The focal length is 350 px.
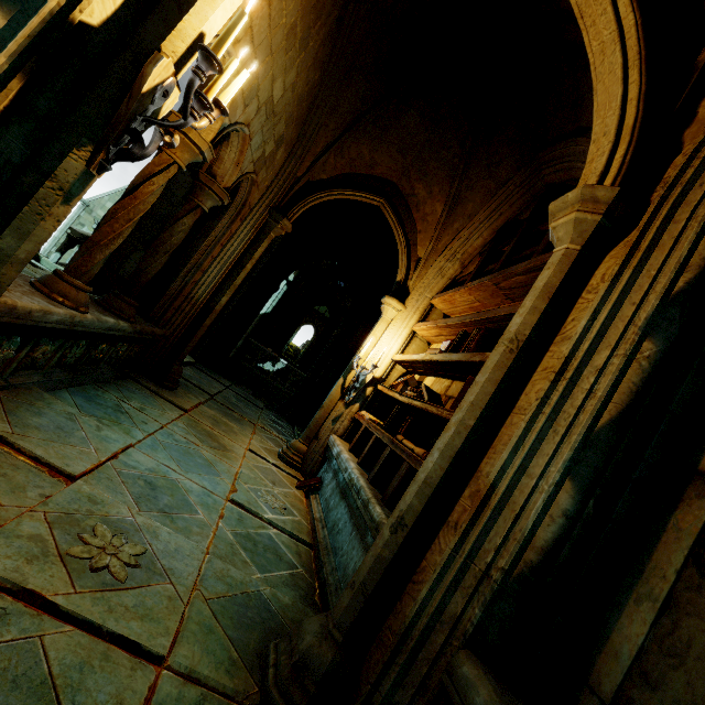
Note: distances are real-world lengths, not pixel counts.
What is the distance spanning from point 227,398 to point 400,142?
19.3 feet

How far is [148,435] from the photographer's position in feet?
11.8

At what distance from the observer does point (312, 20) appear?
3.49 meters

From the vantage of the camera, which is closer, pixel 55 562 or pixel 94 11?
pixel 94 11

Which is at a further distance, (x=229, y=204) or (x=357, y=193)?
(x=357, y=193)

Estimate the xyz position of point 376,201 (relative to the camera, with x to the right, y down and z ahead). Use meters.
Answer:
(0.41, -2.61, 6.08)

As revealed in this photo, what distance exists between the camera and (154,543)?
220cm

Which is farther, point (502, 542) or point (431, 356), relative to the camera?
point (431, 356)

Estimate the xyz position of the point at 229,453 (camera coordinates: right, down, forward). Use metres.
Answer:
(-1.60, 1.31, 4.59)

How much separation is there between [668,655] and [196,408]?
5543 mm

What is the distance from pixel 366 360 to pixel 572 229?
375 cm

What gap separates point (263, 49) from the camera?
10.0 feet

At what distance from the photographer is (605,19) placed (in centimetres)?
216

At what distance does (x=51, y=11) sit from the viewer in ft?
4.45

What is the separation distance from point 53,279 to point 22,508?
180cm

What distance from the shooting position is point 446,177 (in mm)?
5758

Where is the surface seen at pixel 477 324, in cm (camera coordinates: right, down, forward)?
(137, -31, 386)

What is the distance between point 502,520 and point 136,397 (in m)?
4.34

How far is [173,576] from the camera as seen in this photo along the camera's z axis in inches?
80.7

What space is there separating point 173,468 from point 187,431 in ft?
3.79

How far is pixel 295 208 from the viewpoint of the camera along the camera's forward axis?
5754mm

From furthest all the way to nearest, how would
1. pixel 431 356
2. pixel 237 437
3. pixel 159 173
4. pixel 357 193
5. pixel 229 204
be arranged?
pixel 357 193 → pixel 237 437 → pixel 229 204 → pixel 431 356 → pixel 159 173

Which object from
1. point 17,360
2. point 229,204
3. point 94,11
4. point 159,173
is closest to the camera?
point 94,11
